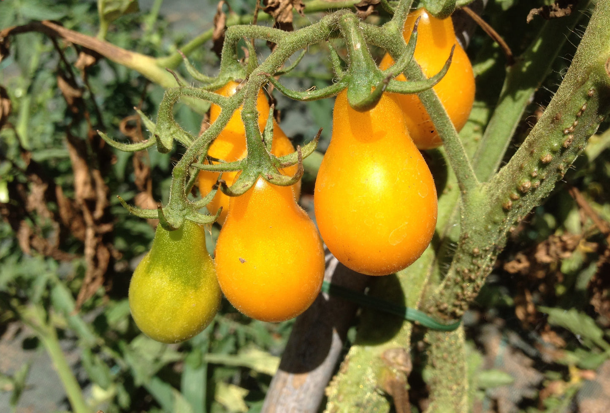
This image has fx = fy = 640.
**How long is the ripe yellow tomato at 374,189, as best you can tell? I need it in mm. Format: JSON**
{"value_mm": 43}

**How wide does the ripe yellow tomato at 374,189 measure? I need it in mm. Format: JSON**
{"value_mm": 27}

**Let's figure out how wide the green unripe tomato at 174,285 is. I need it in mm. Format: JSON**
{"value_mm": 24}

